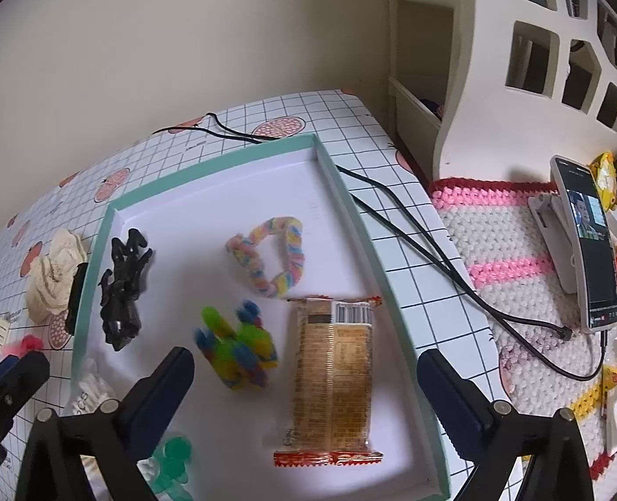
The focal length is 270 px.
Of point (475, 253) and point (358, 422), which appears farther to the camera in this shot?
point (475, 253)

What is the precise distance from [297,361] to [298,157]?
0.636ft

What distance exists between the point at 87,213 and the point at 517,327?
19.95 inches

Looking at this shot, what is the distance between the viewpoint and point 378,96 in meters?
0.44

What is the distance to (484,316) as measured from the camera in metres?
0.16

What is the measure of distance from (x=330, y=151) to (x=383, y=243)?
0.432 ft

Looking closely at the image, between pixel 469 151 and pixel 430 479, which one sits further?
pixel 469 151

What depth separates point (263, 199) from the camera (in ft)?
0.78

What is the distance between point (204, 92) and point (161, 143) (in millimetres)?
120

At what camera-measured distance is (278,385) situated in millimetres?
145

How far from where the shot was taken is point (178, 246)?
217 millimetres

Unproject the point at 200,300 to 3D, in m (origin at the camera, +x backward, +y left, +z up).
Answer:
(-0.184, 0.079, -0.036)

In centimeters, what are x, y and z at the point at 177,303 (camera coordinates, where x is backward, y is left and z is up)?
(-18.4, 9.9, -3.9)

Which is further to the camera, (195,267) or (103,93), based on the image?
(103,93)

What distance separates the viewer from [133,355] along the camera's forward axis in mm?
162

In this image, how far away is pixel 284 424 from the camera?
0.431ft

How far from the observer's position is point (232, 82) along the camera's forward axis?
1.270 feet
